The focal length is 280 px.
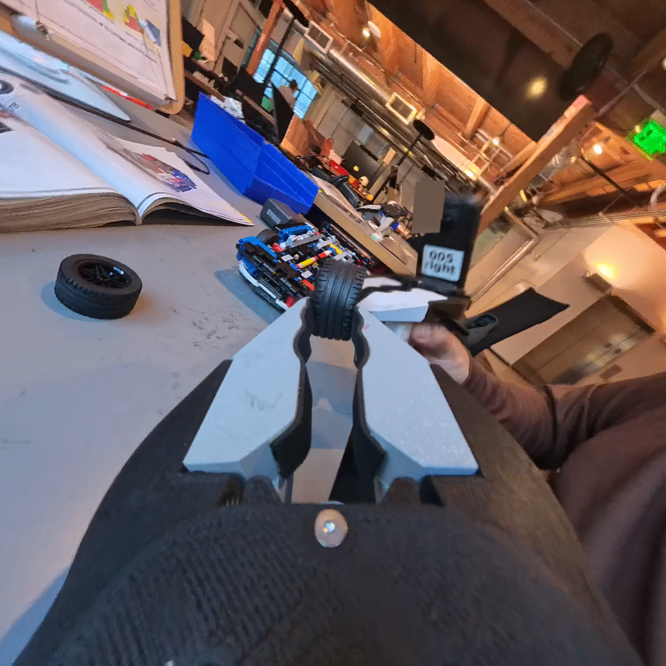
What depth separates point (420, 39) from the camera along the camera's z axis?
338.2 centimetres

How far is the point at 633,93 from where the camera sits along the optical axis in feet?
9.40

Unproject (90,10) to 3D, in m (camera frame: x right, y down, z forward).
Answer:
(-0.321, -0.426, 0.369)

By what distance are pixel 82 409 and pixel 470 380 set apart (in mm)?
345

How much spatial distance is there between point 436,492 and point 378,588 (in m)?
0.02

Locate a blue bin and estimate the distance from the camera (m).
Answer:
(252, 162), 0.594 m

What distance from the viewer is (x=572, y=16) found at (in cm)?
283.9

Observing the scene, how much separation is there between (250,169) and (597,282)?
6426mm

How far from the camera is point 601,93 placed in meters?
2.94

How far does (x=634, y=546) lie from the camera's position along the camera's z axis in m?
0.19

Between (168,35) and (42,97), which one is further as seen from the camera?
(168,35)

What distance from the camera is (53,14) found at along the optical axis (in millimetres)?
334

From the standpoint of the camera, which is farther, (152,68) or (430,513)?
(152,68)

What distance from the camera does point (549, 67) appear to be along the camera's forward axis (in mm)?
3042

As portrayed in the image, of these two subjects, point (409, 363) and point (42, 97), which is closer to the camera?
point (409, 363)

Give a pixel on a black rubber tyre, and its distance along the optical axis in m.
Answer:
(335, 295), 0.134 m

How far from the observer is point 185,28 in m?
3.25

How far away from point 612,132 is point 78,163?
15.737 feet

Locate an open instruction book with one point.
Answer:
[108,187]

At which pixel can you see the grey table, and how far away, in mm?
(126,378), 169 mm

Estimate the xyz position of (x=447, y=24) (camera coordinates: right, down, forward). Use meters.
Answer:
(1.336, -3.580, 3.246)
